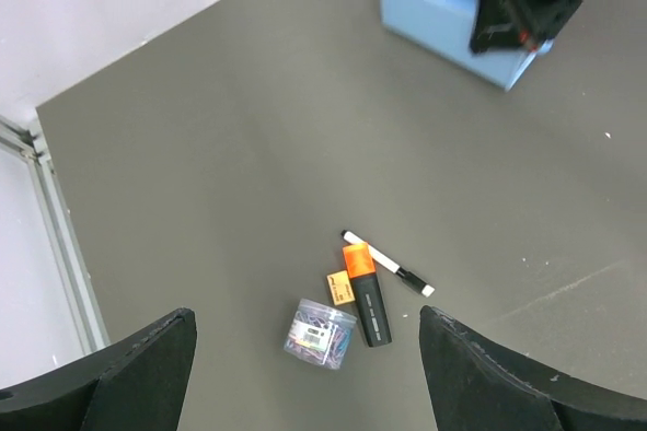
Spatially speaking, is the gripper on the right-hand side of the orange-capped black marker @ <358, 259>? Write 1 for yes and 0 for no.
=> 0
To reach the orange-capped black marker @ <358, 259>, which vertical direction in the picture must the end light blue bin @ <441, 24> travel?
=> Down
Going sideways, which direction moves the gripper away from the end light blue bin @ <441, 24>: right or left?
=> Left
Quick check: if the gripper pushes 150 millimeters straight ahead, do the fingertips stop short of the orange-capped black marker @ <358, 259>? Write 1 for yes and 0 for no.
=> 1
